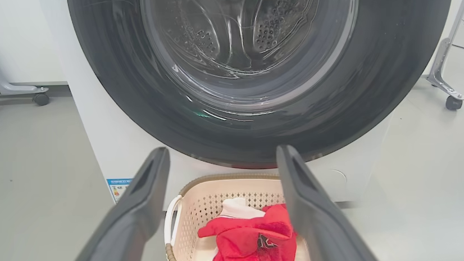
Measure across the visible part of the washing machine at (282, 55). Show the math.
Physical span ≈ 51.6 cm
Opposite edges: (59, 55), (431, 55)
Apparent span = 431 - 59 = 372 px
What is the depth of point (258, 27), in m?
0.455
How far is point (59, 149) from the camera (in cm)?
85.8
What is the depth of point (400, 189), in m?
0.700
